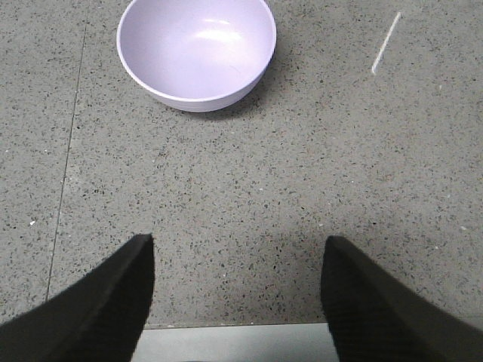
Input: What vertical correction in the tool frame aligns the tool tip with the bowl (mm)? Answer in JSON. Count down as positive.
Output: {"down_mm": -49}
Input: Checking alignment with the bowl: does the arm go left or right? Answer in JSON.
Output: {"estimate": "left"}
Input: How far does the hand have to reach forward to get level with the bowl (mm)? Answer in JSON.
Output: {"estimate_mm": 280}
